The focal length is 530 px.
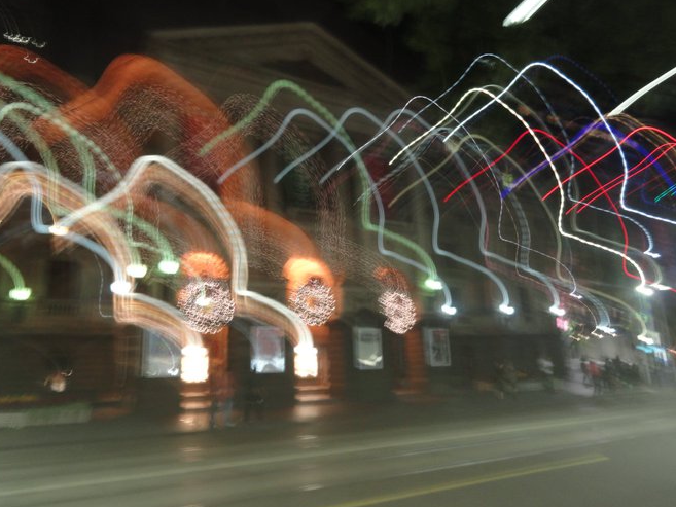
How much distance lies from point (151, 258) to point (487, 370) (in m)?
15.7

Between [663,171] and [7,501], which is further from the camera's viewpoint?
[663,171]

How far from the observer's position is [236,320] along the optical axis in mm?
18475

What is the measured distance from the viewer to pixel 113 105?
14.3 m

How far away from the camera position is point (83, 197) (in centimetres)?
1400

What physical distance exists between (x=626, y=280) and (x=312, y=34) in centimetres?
2305

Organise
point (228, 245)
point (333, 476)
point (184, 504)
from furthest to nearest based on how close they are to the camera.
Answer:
point (228, 245) → point (333, 476) → point (184, 504)

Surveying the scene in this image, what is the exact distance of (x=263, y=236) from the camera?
18508mm

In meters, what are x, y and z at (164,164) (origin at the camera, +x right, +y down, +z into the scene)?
(-4.53, -2.33, 13.92)

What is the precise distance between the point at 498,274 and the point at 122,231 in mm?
19181

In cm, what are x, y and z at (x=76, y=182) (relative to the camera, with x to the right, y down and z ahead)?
(-714, -194, 1460)

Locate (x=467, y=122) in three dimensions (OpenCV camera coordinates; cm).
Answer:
(297, -300, 1219)

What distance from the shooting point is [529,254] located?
29.2 m

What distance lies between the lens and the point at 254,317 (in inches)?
727

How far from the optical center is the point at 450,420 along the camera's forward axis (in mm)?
14236

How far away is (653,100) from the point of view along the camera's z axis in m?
9.71

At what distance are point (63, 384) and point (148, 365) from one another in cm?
248

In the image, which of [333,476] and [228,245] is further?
[228,245]

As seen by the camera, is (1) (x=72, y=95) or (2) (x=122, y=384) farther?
(2) (x=122, y=384)

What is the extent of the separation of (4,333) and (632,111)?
684 inches

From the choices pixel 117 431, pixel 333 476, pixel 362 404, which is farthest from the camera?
pixel 362 404

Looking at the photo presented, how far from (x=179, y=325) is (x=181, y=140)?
5.79 metres

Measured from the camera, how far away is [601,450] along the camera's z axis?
826 centimetres
